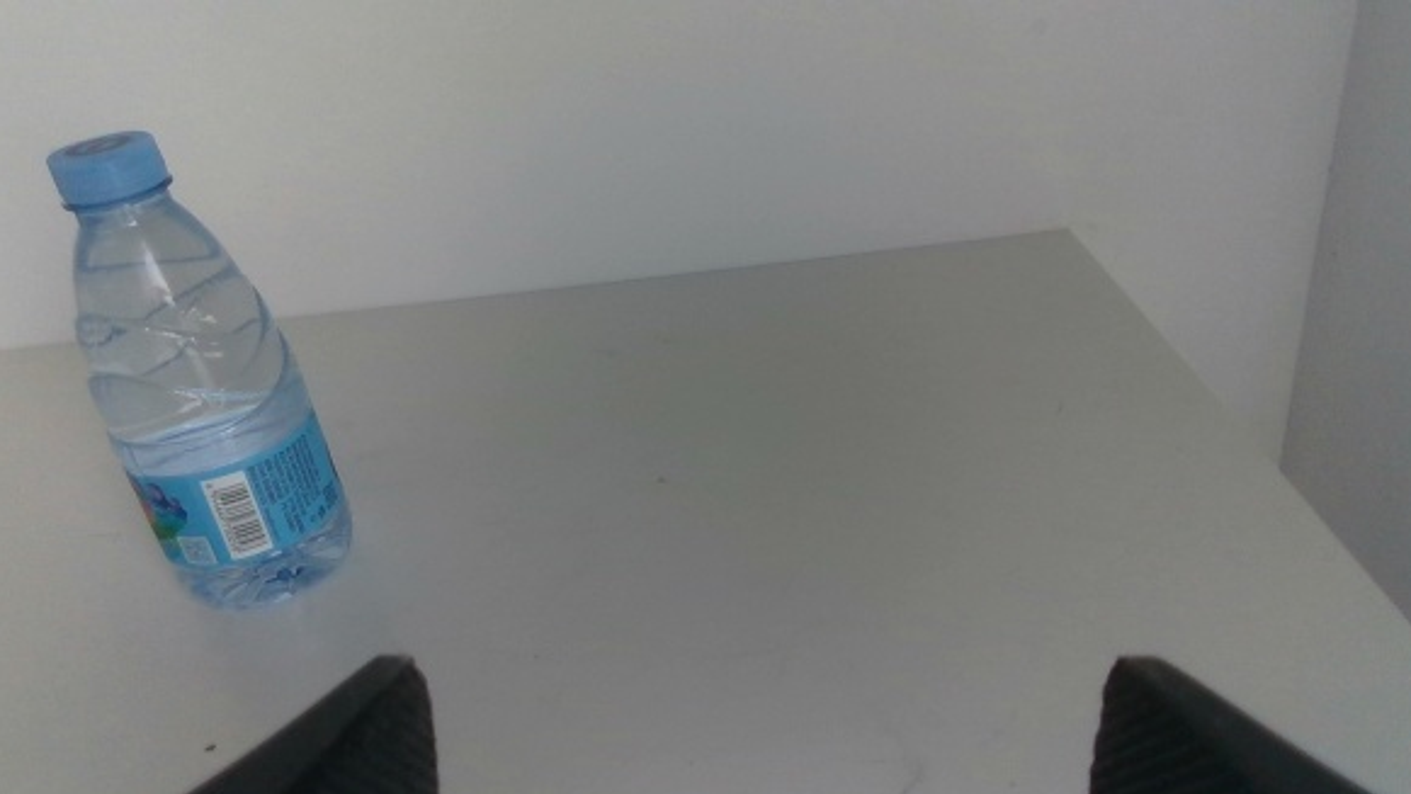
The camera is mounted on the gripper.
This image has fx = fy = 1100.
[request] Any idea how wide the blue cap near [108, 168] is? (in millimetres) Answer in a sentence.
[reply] The true width of the blue cap near [108, 168] is 30 millimetres.
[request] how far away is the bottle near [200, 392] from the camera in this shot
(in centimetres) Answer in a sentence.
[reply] The bottle near [200, 392] appears at a camera distance of 35.8 centimetres.
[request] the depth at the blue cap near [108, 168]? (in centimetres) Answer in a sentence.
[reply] The z-distance from the camera to the blue cap near [108, 168] is 33.1 centimetres.
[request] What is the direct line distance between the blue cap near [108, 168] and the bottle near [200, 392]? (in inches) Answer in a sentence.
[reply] As the crow flies, the blue cap near [108, 168] to the bottle near [200, 392] is 2.9 inches.
